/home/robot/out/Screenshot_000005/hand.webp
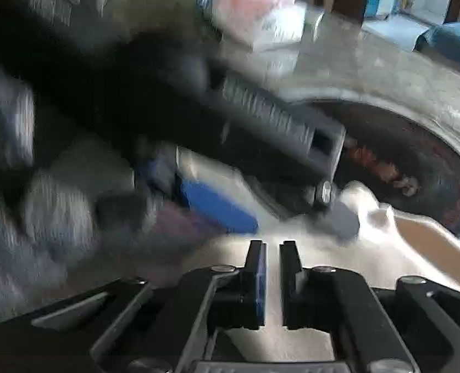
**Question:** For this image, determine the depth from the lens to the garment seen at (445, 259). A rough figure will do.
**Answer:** That's 227 millimeters.

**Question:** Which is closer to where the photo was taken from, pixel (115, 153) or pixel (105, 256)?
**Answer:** That's pixel (115, 153).

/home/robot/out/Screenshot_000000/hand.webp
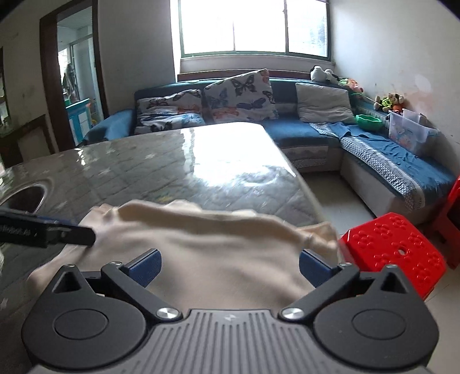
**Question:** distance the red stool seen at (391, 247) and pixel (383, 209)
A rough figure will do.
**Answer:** Best guess: 832 millimeters.

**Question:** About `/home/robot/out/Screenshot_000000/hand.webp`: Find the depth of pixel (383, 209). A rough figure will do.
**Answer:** It's 1051 millimeters away.

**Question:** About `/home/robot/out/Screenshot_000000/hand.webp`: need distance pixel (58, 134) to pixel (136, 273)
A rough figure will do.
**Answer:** Approximately 2834 millimeters.

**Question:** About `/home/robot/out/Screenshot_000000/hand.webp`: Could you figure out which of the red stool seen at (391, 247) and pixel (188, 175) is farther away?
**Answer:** It would be the red stool seen at (391, 247).

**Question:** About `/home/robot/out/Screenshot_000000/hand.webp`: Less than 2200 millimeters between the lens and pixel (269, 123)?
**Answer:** yep

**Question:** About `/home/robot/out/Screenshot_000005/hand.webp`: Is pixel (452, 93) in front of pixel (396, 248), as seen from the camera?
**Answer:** nope

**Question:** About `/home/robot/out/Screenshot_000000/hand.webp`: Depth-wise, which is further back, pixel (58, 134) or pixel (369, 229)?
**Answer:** Pixel (58, 134), by depth.

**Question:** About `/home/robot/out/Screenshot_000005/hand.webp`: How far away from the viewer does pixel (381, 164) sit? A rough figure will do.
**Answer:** Close to 349 millimeters.

